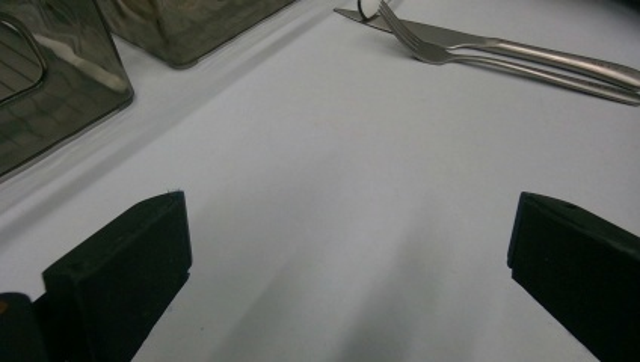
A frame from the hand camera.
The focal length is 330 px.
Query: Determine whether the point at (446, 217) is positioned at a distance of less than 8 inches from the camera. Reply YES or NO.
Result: YES
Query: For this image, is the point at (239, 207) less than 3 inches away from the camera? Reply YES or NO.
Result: NO
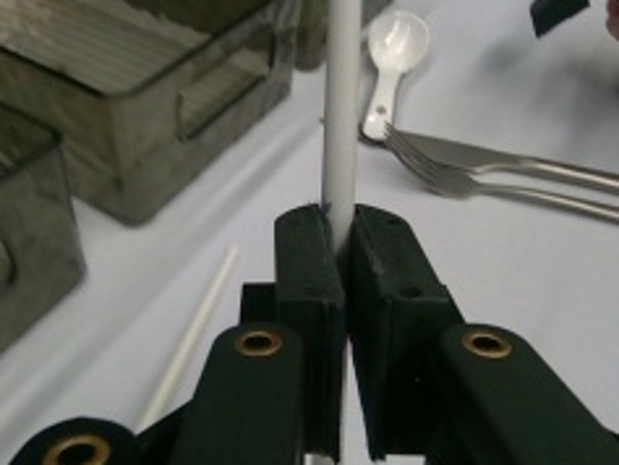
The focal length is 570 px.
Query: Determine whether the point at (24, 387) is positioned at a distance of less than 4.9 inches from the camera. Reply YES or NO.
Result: NO
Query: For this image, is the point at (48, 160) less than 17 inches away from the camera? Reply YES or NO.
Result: YES
